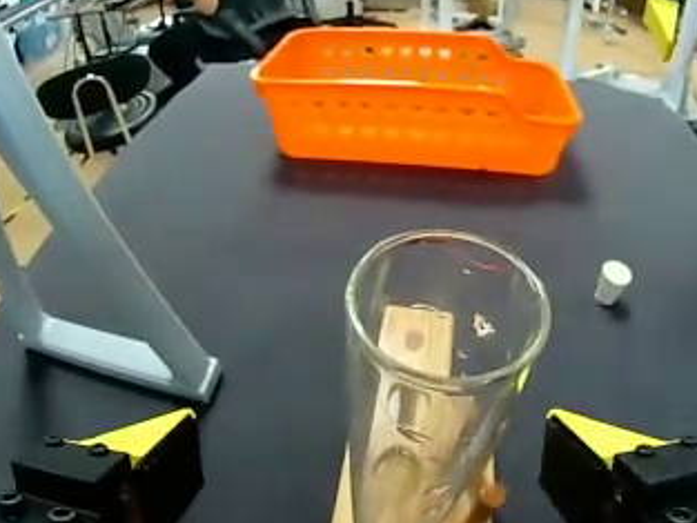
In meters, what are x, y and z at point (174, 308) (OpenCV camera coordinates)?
(-0.123, 0.034, 0.320)

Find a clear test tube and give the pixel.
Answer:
[439,401]

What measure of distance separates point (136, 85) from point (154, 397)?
1.072m

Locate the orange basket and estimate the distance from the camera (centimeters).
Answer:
(413,99), 36.9 centimeters

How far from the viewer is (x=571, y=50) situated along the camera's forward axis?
1.604m

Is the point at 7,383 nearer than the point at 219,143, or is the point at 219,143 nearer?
the point at 7,383

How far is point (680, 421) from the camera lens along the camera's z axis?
22.8 cm

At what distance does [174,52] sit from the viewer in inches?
67.94

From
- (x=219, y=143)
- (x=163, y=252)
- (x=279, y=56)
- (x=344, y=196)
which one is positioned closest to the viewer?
(x=163, y=252)

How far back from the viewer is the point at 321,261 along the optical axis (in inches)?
13.63

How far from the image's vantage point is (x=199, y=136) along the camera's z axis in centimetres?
49.4

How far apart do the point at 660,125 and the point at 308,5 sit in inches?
64.70

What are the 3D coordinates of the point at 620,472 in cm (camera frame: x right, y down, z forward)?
(4.6, 3.7, 6.5)

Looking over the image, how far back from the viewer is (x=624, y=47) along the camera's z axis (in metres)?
2.912

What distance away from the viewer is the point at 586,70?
99.64 inches

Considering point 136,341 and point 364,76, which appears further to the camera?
point 364,76

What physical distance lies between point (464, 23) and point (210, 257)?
9.850ft

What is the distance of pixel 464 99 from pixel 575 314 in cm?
19.0

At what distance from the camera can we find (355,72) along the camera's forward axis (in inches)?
19.62
